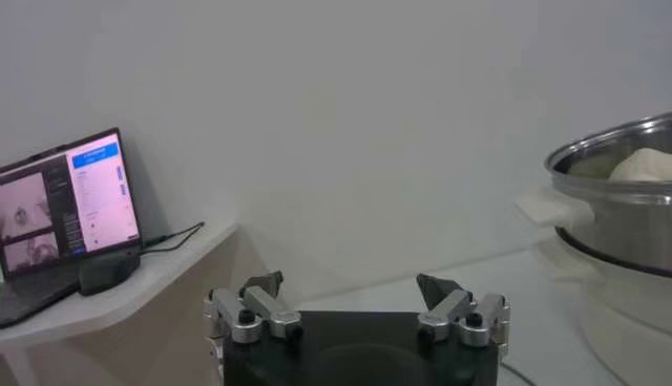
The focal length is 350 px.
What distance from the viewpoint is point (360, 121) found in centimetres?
64.2

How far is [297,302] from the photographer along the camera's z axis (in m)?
0.74

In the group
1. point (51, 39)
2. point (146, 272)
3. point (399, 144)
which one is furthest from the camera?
point (51, 39)

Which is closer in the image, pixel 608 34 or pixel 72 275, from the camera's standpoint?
pixel 608 34

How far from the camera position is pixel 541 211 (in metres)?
0.33

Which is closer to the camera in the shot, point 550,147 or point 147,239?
point 550,147

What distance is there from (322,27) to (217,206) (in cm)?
40.8

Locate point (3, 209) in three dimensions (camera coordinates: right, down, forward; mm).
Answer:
(-756, 33, 774)

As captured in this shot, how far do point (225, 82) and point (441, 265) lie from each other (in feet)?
1.81

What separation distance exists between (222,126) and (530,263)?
62.5 cm

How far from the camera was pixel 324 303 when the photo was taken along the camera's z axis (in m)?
0.69

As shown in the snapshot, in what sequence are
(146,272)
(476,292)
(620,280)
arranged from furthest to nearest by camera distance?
(476,292), (146,272), (620,280)

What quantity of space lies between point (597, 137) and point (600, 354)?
253mm

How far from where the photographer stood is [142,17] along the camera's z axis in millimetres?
662

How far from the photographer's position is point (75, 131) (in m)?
0.74

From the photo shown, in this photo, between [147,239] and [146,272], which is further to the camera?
[147,239]

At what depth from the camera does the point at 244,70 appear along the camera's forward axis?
0.66 meters

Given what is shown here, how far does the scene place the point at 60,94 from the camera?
0.72 meters

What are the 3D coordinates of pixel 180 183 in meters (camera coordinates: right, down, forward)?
(-0.333, -0.024, 0.728)

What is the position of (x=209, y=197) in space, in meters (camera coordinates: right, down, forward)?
(-0.269, 0.007, 0.724)

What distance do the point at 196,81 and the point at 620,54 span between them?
74.5cm

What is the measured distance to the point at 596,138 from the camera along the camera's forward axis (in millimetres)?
427

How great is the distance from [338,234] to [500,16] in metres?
0.48
